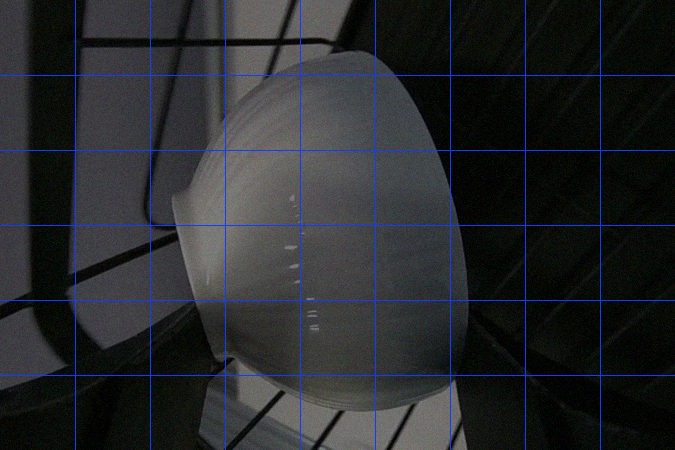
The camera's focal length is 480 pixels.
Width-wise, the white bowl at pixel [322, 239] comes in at 7.1 cm.
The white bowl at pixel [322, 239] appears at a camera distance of 11.2 cm.
